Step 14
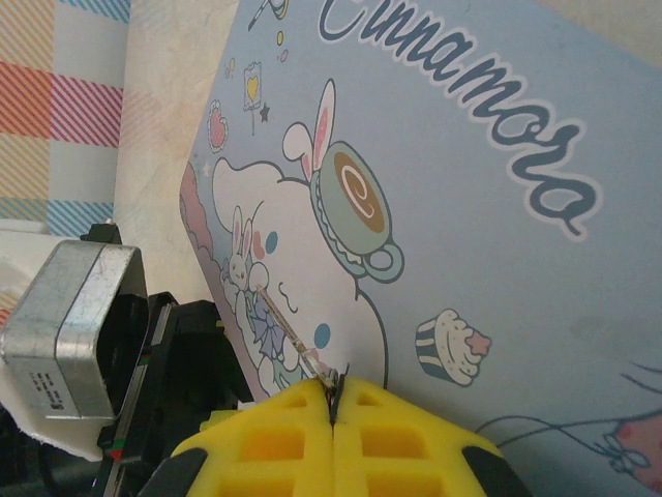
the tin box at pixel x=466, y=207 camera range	0.077 m
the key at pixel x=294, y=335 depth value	0.118 m
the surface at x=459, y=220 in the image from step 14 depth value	0.078 m
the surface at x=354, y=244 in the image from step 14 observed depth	0.099 m
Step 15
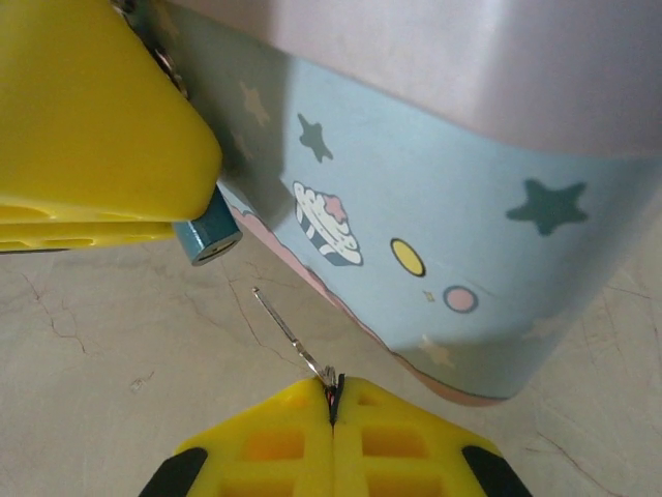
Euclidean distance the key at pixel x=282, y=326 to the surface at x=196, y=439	0.075 m
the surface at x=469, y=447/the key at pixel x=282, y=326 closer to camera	The surface at x=469, y=447
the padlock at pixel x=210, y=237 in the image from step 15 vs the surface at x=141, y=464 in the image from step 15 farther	The surface at x=141, y=464 in the image from step 15
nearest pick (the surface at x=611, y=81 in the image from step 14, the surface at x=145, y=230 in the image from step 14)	The surface at x=611, y=81 in the image from step 14
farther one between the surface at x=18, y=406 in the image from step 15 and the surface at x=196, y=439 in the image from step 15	The surface at x=18, y=406 in the image from step 15
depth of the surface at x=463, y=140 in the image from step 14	0.078 m
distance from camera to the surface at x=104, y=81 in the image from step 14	0.575 m
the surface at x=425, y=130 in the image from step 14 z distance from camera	0.084 m
